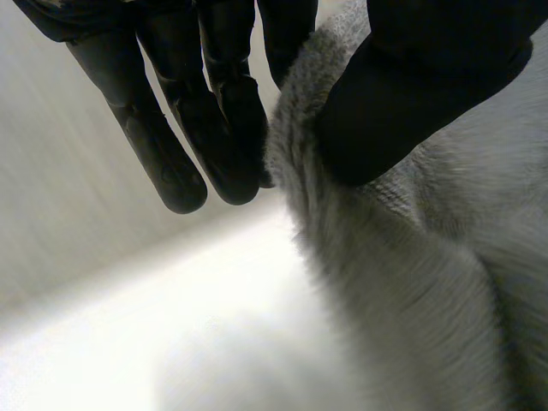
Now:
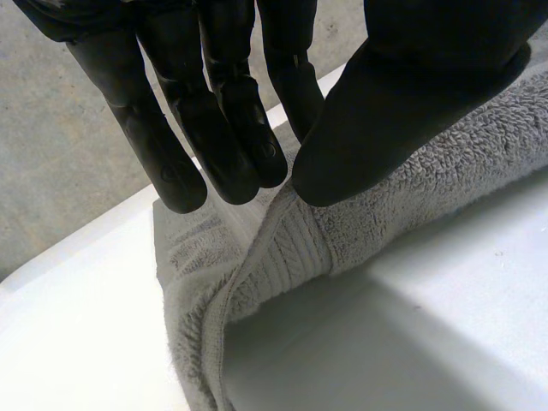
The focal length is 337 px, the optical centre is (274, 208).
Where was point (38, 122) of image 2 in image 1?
out of view
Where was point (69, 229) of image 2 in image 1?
out of view
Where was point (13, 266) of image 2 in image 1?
out of view
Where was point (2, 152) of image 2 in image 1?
out of view
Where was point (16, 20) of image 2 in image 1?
out of view
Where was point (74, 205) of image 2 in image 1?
out of view
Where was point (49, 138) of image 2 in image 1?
out of view
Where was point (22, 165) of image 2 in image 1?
out of view
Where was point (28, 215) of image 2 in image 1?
out of view
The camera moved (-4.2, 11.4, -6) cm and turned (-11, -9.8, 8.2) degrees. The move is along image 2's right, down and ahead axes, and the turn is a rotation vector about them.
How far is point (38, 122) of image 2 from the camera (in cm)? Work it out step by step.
Match in image 1: out of view, so can't triangulate
Depth ≈ 54.3 cm
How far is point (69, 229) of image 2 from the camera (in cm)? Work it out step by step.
Match in image 1: out of view, so can't triangulate
Depth ≈ 60.3 cm
